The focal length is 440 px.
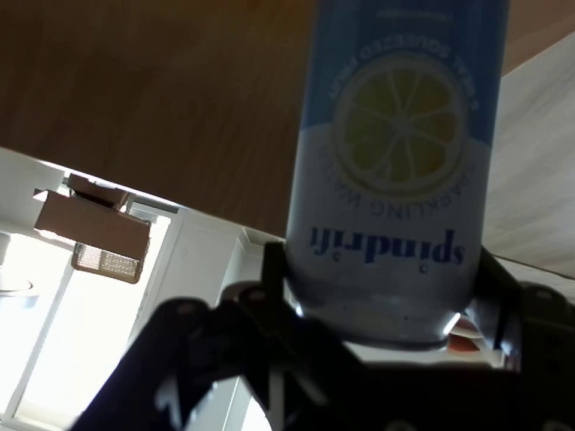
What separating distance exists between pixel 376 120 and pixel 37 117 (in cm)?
25.1

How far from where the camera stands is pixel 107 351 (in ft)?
14.548

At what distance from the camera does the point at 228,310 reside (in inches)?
4.79

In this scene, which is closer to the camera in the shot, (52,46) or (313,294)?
(313,294)

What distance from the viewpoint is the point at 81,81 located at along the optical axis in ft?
0.957

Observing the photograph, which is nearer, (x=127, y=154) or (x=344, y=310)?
(x=344, y=310)

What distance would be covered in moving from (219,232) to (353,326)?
186.07 inches

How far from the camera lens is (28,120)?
0.284 m

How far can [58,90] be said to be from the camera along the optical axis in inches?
11.37

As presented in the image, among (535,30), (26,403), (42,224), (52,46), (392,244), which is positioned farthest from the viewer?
(26,403)

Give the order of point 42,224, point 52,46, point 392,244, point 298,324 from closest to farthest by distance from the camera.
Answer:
point 298,324, point 392,244, point 52,46, point 42,224

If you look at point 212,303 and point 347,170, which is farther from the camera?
point 212,303

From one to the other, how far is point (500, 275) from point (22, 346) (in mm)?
5193

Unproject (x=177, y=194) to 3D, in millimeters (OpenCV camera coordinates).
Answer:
(-75, -15, 300)

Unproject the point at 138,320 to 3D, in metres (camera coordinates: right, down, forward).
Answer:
(-1.523, 1.077, 4.498)

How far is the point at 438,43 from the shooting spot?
4.67 inches

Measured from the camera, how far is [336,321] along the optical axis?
12.8 centimetres

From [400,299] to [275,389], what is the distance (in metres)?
0.044

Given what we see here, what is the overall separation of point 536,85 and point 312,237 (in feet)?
4.493

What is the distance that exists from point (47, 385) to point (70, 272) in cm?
111.9

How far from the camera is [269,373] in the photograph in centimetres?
10.5

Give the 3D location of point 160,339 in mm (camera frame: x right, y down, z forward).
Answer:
(-29, 29, 101)

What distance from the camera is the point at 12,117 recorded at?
0.926ft
